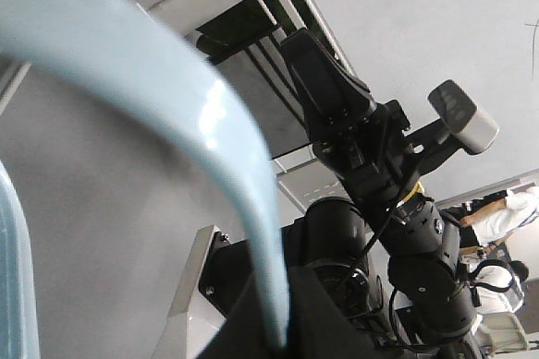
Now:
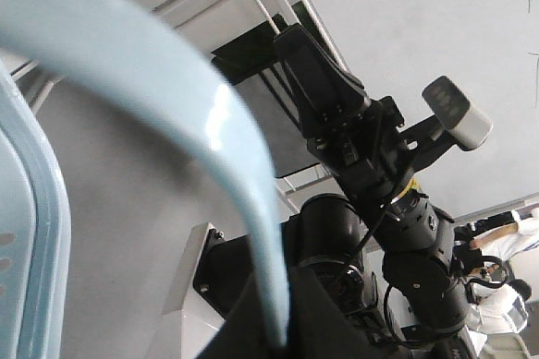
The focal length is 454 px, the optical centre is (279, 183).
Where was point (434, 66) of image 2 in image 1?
[427, 42]
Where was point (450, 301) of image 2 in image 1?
moved
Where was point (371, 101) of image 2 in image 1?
moved
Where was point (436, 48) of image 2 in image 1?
[429, 21]
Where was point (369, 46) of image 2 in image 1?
[359, 20]
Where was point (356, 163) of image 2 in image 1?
moved
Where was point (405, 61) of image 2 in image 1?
[397, 35]
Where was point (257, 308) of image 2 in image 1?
on the gripper
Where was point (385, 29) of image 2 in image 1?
[375, 1]
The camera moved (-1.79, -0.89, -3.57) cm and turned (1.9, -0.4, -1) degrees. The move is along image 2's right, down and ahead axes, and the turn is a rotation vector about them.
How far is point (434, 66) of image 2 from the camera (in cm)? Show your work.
Same point in image 1: (427, 42)
Lens distortion: small
Corrected for the turn = (427, 42) rotated by (-1.9, 0.4, 1) degrees = (431, 61)
Disparity in y = 61 - 66 = -5 px, too small to triangulate
Estimated depth: about 120.0 cm
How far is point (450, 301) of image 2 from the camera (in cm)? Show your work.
Same point in image 1: it moved, so can't triangulate
Estimated depth: about 43.0 cm
